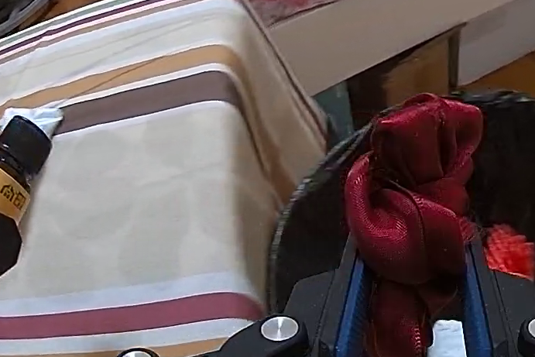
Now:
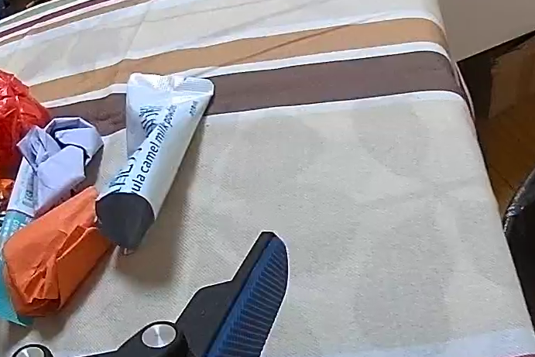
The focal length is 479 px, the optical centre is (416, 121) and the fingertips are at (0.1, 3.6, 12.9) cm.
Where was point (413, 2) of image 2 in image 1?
[215, 32]
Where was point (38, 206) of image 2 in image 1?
out of view
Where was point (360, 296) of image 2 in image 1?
[125, 250]
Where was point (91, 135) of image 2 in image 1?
out of view
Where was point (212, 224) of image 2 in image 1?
[50, 210]
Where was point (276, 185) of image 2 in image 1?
[91, 180]
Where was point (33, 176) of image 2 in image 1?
out of view
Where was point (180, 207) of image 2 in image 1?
[32, 201]
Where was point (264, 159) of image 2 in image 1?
[86, 163]
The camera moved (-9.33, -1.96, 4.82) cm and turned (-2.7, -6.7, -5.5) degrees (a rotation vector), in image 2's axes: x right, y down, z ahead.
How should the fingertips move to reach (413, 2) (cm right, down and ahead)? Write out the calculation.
In image 1: (215, 32)
Lens distortion: too large to triangulate
Depth by eye ~ 27.1 cm
Right of the camera ~ -0.2 cm
Down from the camera ~ -6.9 cm
Offset = (right, down, depth) - fingertips = (-0.2, -6.9, 27.1) - (0.1, 3.6, 12.9) = (-0.3, -10.5, 14.2) cm
Is that point where the fingertips would close? no
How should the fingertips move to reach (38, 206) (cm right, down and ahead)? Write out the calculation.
In image 1: out of view, so can't triangulate
Depth by eye ~ 14.6 cm
Right of the camera ~ -15.2 cm
Down from the camera ~ 3.4 cm
Offset = (right, down, depth) - fingertips = (-15.2, 3.4, 14.6) - (0.1, 3.6, 12.9) = (-15.3, -0.2, 1.7) cm
Is that point where the fingertips would close? no
